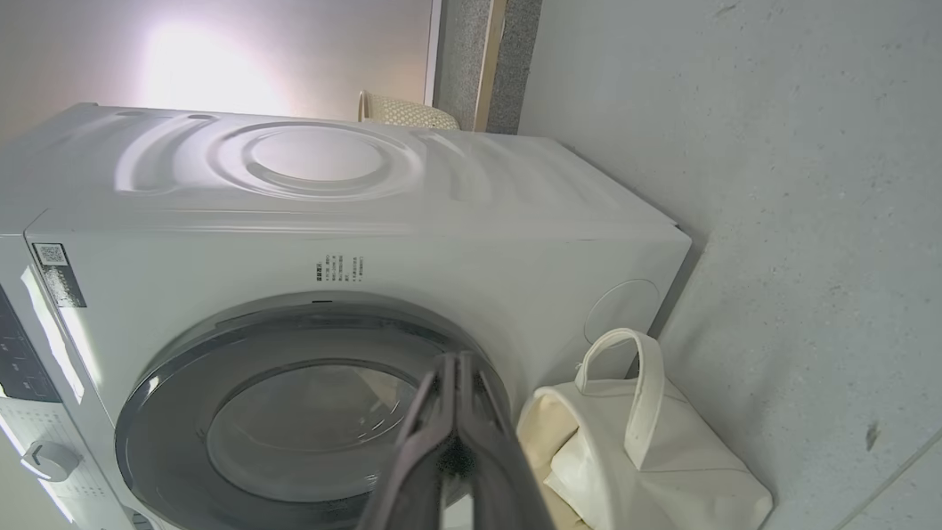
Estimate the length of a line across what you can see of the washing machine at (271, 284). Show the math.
Actual size ≈ 85.5 cm
Endpoints: (10, 439), (520, 137)
Apparent size = √((520 - 10)² + (439 - 137)²) = 593 px
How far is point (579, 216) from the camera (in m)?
0.537
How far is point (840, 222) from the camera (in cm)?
39.9
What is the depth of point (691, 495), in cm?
43.8
